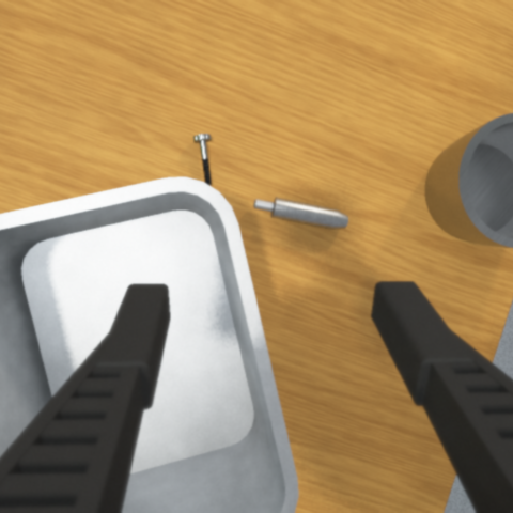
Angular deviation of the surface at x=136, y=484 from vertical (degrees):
0
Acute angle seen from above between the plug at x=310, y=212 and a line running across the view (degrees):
11
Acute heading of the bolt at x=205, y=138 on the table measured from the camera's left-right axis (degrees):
82
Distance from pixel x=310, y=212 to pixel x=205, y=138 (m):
0.068
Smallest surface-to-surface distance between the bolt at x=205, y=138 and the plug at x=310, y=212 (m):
0.024
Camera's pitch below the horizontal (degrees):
82
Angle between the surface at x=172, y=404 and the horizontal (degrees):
0
